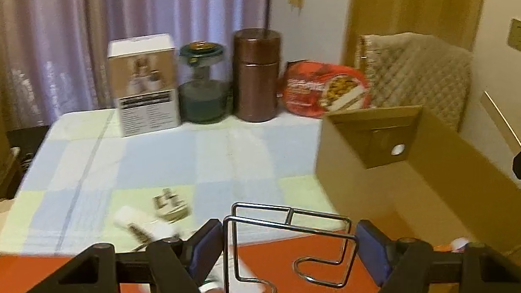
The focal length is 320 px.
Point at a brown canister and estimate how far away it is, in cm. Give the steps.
Location: (256, 74)
Edge pixels: (254, 122), (258, 28)
Span in pixels = √((258 - 254)² + (122 - 28)²) = 94 px
Physical span ≈ 21.4 cm
Distance from the camera = focal length · physical span / span in pixels = 320 · 21.4 / 94 = 72.9 cm
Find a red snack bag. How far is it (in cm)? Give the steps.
Location: (326, 86)
Edge pixels: (282, 85), (369, 97)
Span in pixels = √((369 - 282)² + (97 - 85)²) = 88 px
Physical span ≈ 20.7 cm
Distance from the camera = focal length · physical span / span in pixels = 320 · 20.7 / 88 = 75.3 cm
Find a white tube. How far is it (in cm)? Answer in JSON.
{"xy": [141, 225], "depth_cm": 42.5}
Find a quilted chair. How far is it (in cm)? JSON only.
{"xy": [417, 69], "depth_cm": 85.4}
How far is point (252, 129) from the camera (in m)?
0.70
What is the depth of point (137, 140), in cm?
62.5
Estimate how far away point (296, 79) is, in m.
0.74
